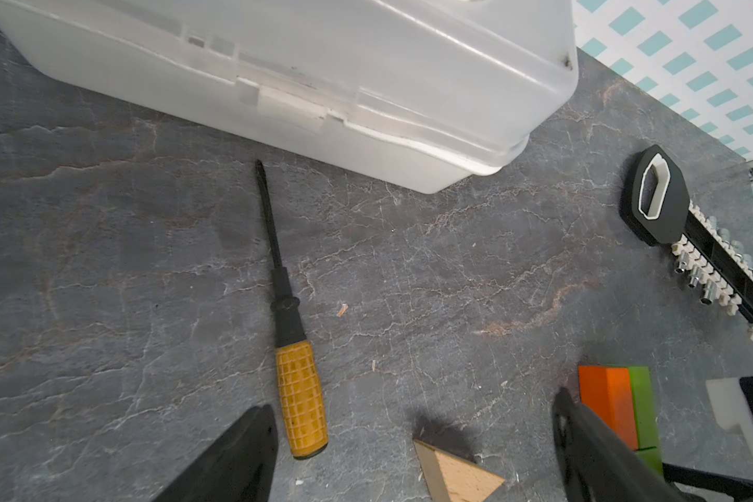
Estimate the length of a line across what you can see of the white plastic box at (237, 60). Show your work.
Real size ≈ 25.9 cm
Opposite edges: (28, 60), (576, 60)
Size in pixels = 576 - 28 = 548 px
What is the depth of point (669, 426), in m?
0.36
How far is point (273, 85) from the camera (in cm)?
15.8
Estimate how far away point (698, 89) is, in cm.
53.2
